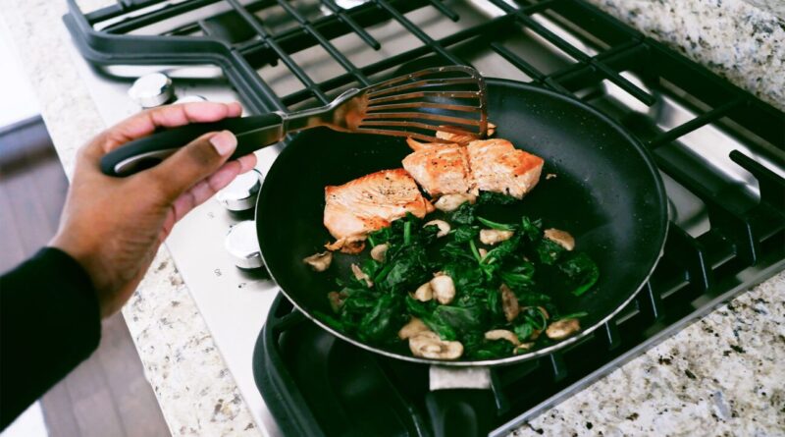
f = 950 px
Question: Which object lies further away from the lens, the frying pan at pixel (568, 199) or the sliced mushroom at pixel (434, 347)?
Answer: The frying pan

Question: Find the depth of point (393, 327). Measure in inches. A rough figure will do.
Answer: About 24 inches

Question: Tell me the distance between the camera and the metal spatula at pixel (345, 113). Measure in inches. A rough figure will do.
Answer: About 26 inches

